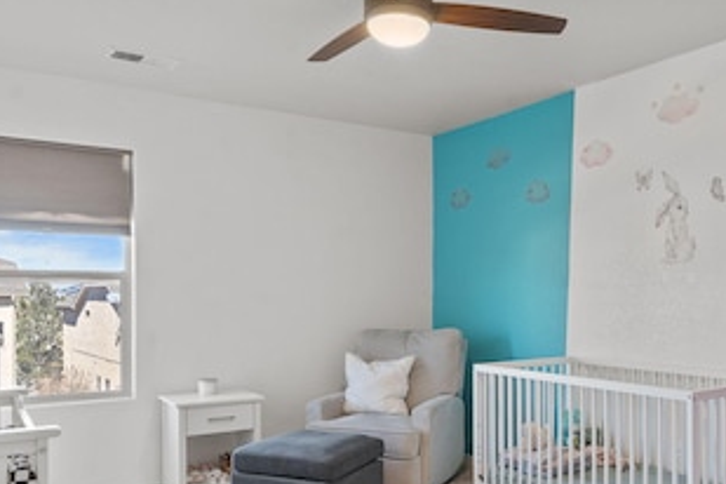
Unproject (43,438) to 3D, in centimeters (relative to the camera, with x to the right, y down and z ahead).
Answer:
(-63, 40, 158)

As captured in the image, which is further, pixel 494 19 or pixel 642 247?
pixel 642 247

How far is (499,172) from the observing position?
480 centimetres

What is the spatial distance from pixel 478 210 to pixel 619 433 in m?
2.18

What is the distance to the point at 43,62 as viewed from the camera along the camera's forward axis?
4129 millimetres

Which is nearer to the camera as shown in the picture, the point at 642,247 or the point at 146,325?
the point at 642,247

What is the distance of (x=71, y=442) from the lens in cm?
427

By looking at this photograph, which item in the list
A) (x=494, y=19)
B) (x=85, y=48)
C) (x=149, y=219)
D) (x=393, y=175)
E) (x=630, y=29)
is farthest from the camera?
(x=393, y=175)

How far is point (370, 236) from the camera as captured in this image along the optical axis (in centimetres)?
525

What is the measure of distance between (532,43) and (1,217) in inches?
115

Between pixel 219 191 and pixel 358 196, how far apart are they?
0.95m

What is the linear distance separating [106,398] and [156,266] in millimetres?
797

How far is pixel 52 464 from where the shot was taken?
13.8 feet

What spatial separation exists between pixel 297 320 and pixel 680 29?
9.63 feet

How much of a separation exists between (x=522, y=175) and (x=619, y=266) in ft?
3.36

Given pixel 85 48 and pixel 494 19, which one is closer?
pixel 494 19

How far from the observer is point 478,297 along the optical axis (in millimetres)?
4953

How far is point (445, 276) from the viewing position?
533 centimetres

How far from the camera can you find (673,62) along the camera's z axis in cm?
357

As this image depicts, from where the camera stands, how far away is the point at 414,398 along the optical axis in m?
4.65

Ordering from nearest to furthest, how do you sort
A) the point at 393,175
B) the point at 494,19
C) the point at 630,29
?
the point at 494,19
the point at 630,29
the point at 393,175

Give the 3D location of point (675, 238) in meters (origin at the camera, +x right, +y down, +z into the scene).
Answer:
(1.55, -0.02, 3.48)

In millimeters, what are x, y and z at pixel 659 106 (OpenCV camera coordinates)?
(1512, -688, 3638)
